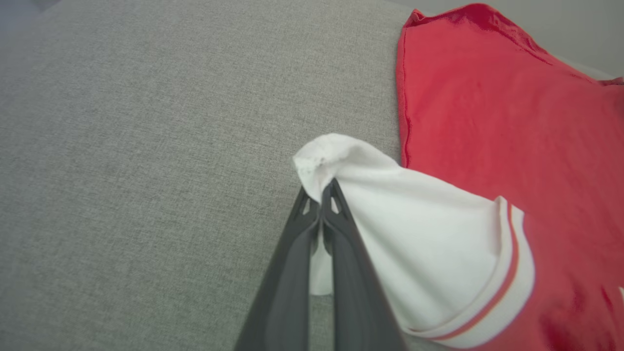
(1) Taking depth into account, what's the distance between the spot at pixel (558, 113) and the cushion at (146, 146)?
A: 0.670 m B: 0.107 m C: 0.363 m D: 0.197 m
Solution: C
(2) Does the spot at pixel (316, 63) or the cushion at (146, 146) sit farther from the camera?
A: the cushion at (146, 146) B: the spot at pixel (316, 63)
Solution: B
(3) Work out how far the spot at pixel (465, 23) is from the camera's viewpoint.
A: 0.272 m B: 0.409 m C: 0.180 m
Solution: A
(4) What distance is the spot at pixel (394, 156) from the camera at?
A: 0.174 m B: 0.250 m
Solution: A
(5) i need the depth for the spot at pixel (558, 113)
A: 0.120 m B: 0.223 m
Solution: B
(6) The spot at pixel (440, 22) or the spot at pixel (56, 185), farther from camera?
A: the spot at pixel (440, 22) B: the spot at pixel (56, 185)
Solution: A
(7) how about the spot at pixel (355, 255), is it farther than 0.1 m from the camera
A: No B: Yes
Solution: A
